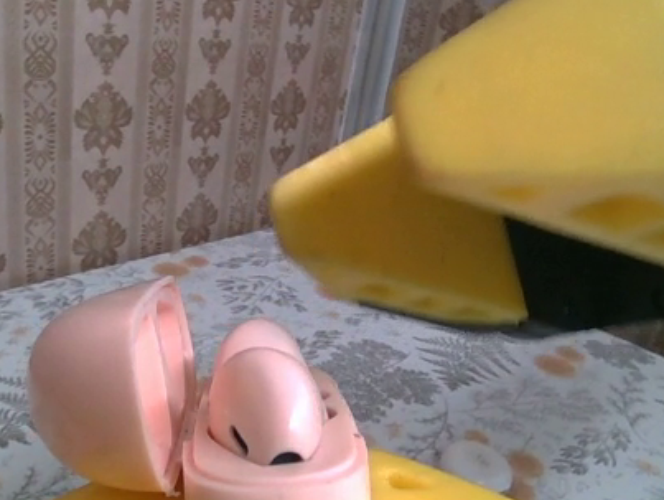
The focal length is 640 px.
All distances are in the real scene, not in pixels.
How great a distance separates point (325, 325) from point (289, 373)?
0.583 metres

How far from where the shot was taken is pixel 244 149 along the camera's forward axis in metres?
0.810

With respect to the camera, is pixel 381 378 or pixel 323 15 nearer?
pixel 381 378

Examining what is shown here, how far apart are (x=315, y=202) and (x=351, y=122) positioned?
84.9 centimetres

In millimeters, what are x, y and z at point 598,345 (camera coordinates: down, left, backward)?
(104, -287, -726)

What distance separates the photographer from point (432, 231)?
0.137 metres

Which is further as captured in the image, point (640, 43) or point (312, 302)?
point (312, 302)

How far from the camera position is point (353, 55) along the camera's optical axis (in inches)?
36.14

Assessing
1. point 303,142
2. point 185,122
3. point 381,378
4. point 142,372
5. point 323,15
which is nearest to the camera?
point 142,372

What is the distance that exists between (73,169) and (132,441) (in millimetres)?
619

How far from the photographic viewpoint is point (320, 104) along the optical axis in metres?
0.901

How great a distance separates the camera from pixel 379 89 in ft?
3.068

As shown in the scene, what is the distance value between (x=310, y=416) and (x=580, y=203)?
0.134ft

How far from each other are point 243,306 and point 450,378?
21.6cm

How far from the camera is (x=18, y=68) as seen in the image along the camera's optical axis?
0.542 metres

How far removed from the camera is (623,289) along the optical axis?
147 mm

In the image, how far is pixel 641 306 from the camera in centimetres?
14.5

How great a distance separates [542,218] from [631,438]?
1.831 feet

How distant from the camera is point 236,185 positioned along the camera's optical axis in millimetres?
823

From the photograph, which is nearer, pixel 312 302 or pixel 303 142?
pixel 312 302

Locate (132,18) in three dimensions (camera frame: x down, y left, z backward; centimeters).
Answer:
(-22.9, 19.7, -61.7)

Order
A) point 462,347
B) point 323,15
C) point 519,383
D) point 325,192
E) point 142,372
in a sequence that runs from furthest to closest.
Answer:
point 323,15
point 462,347
point 519,383
point 325,192
point 142,372

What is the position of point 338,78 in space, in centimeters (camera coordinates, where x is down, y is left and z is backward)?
(-24.2, -0.8, -91.0)
